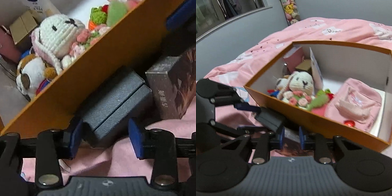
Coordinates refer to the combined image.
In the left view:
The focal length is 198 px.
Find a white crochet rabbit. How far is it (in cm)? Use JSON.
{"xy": [59, 36], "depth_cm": 20.7}
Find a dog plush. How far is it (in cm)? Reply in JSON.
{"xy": [32, 76], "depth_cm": 22.0}
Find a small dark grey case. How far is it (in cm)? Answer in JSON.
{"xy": [114, 102], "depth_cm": 16.4}
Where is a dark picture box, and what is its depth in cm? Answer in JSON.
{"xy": [177, 83], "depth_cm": 16.9}
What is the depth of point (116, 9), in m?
0.214
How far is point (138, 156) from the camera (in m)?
0.104
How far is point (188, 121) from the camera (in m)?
0.156
